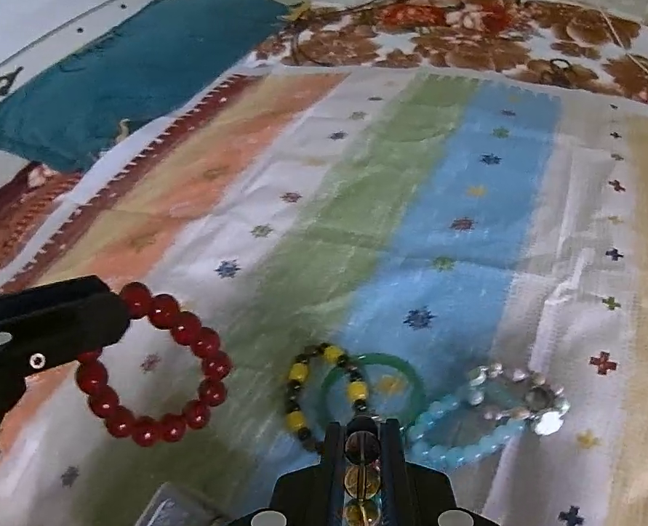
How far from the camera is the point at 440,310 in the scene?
0.332 m

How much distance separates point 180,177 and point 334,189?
23.2 cm

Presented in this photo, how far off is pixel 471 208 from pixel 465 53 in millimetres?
442

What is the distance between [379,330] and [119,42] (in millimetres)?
863

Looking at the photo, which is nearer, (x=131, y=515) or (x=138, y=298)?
(x=138, y=298)

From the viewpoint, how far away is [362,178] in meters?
0.481

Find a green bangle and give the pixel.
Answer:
(370,387)

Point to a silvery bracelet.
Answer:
(521, 394)

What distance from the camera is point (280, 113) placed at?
649mm

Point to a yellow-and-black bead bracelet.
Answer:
[310, 394]

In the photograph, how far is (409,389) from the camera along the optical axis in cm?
29.1

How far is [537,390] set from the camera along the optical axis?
262 millimetres

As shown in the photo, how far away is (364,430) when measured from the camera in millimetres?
113

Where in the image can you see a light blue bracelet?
[460,436]

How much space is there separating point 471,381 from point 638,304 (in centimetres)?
15.9

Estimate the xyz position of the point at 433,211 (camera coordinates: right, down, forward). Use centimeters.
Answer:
(10.3, -5.1, 41.9)

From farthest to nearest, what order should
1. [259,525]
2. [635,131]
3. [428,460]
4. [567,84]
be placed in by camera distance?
[567,84], [635,131], [428,460], [259,525]

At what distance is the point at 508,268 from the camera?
1.132ft

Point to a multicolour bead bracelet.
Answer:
(363, 489)

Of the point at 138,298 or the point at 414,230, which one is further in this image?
the point at 414,230

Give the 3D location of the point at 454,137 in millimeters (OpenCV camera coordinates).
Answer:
(151, -154, 507)

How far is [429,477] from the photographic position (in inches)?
3.52
